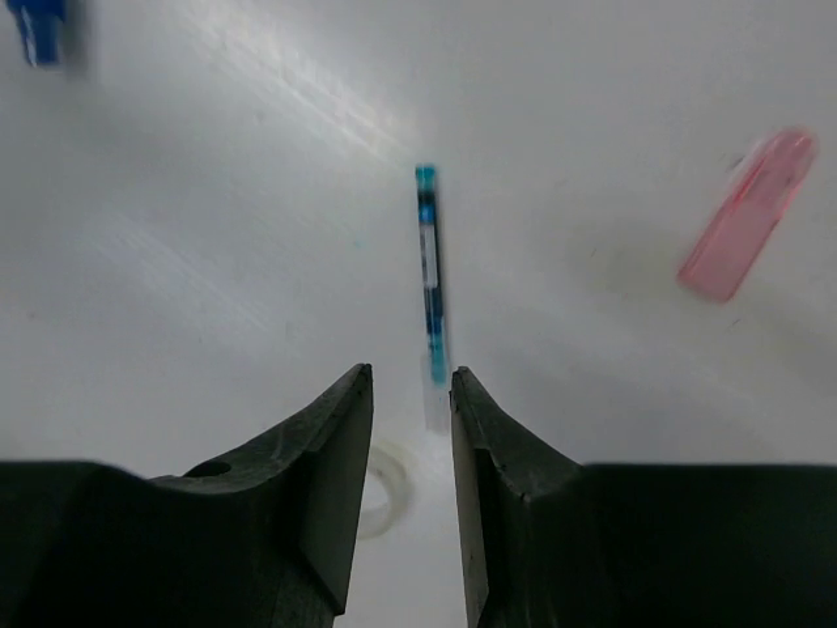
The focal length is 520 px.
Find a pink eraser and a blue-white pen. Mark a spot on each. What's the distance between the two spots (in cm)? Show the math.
Pink eraser: at (748, 213), depth ≈ 24.5 cm
Blue-white pen: at (430, 271), depth ≈ 26.4 cm
Gap in the image plane ≈ 15.5 cm
Depth gap = 26.4 - 24.5 = 1.9 cm
Straight-line distance = √(gap in the image plane² + depth gap²) = √(15.5² + 1.9²) = 15.6 cm
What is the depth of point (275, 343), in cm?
28.3
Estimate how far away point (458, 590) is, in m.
0.311
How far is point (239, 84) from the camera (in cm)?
25.3
